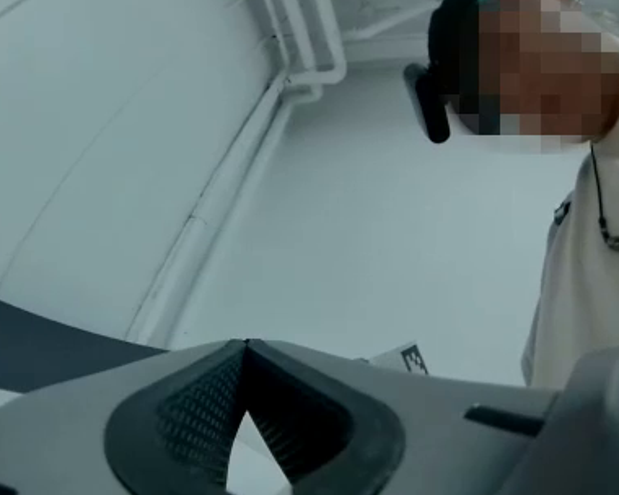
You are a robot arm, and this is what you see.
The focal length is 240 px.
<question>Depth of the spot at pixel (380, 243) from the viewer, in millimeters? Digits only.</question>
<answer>1140</answer>
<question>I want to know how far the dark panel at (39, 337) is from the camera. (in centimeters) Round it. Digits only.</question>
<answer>37</answer>
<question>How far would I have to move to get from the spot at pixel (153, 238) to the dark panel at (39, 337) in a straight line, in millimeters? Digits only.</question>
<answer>540</answer>
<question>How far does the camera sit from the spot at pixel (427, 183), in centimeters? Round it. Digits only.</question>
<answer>124</answer>
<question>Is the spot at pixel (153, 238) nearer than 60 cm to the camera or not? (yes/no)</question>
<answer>no</answer>
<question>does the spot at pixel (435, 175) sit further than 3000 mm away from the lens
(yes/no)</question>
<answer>no</answer>
